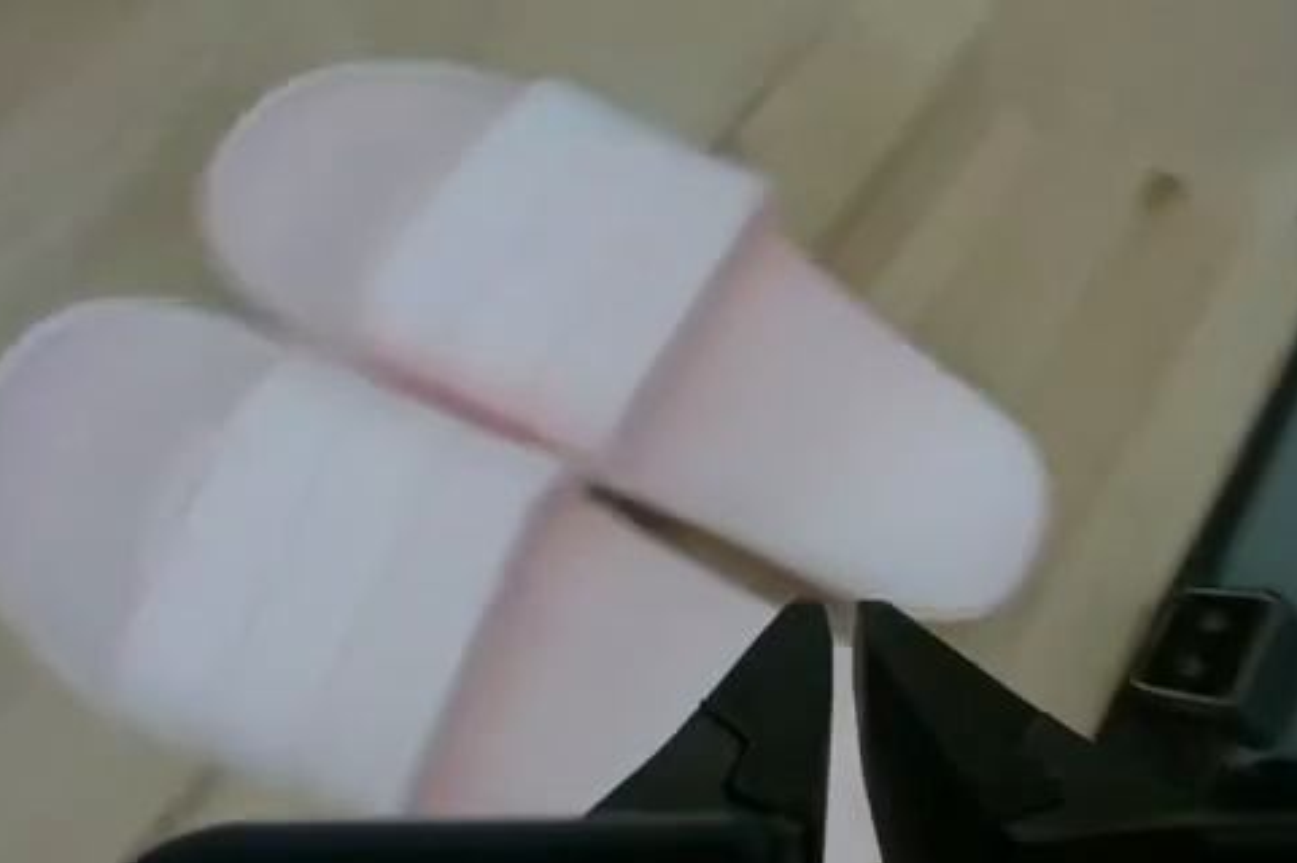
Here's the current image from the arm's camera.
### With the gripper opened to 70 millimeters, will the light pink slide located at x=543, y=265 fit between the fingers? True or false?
false

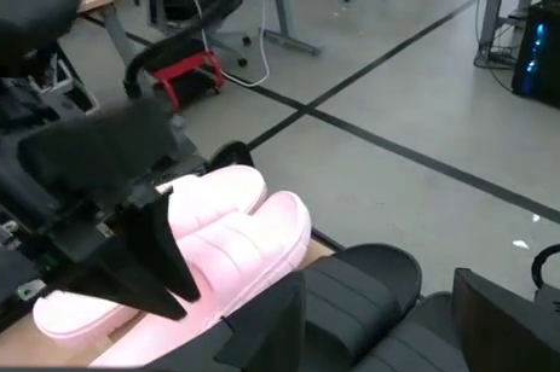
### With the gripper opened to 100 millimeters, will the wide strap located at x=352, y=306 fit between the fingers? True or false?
true

